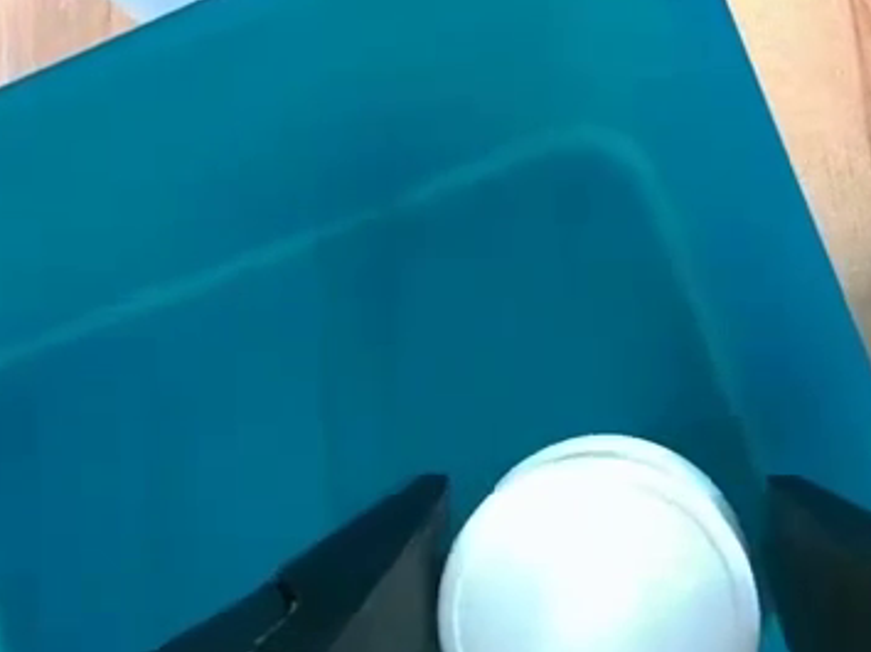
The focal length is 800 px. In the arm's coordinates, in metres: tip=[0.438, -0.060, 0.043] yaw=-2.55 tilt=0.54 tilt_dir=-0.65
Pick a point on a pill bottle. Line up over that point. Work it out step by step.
Pill bottle: at (599, 608)
Where the gripper would land: (625, 519)
Gap right in the image ≈ -0.001 m
Gap up in the image ≈ -0.009 m
Image right, in the arm's axes = (cos(yaw), sin(yaw)) = (cos(-2.55), sin(-2.55)) = (-0.830, -0.558)
Image up, in the arm's axes = (-sin(yaw), cos(yaw)) = (0.558, -0.830)
Move = gap right × image right + gap up × image up = -0.001 × (-0.830, -0.558) + (-0.009) × (0.558, -0.830) = (-0.004, 0.008) m
New position = tip + move = (0.438, -0.060) + (-0.004, 0.008) = (0.434, -0.052) m
Distance to move = √((-0.004)² + 0.008²) = 0.009 m
Already lined up (within 0.02 m)? 0.009 < 0.02, so yes
